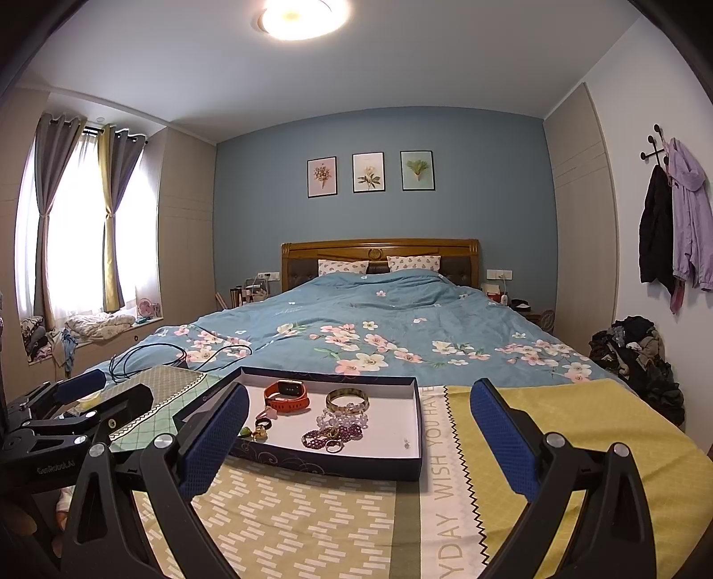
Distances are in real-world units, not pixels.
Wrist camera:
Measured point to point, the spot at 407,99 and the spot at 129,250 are 302 centimetres apart.
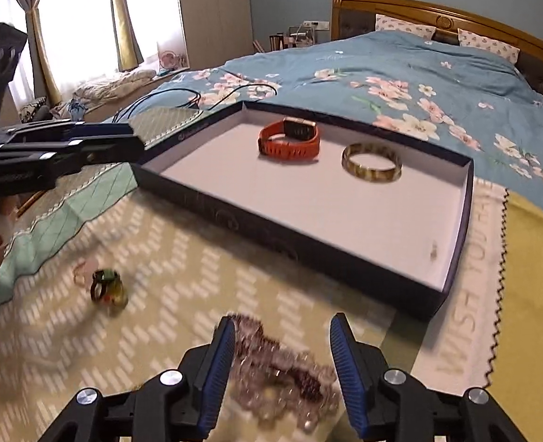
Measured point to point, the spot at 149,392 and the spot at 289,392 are 9 centimetres apart.
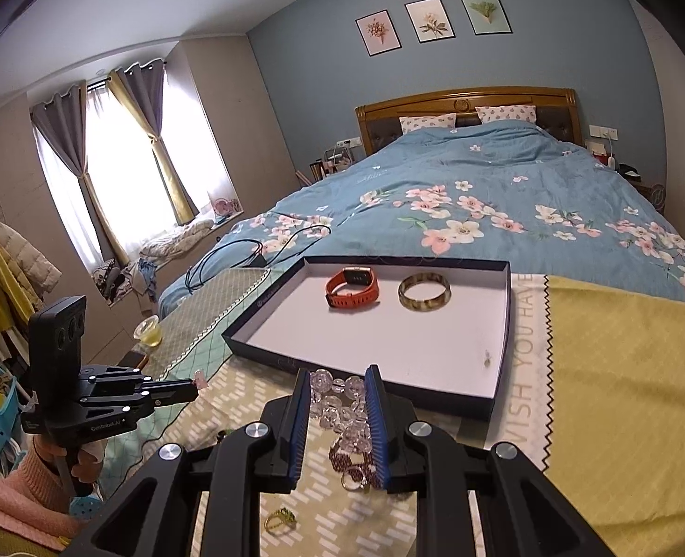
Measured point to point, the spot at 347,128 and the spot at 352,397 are 271 centimetres apart.
